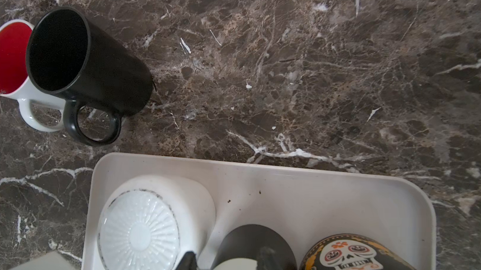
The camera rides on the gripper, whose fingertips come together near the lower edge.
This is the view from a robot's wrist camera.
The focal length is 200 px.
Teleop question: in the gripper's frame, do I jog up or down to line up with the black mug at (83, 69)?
up

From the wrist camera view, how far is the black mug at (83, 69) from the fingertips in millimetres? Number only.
201

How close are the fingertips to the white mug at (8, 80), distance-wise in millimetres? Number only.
341

